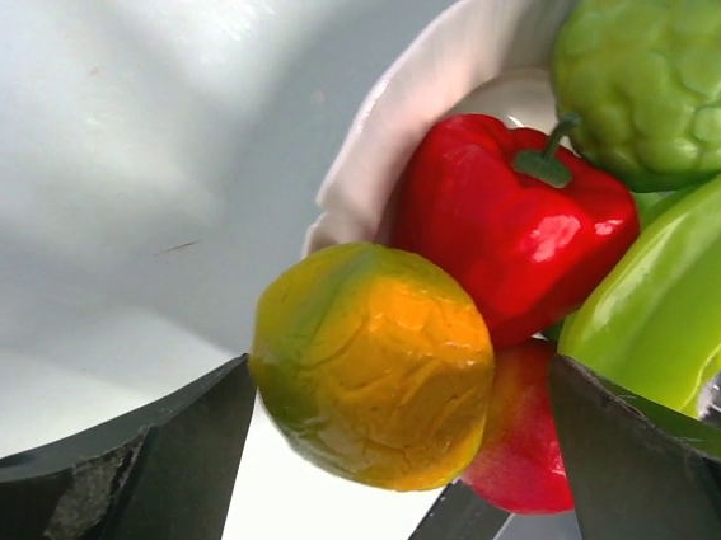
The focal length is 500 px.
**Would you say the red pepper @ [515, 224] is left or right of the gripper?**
right

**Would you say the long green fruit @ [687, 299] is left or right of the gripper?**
right

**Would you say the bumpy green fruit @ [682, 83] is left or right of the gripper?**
right

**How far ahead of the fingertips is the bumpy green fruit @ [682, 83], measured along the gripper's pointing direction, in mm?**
I'd say 55 mm.

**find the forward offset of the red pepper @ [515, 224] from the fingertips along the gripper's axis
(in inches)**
Approx. 1.1 in.

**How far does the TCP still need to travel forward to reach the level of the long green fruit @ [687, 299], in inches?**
About 0.6 in, forward only.

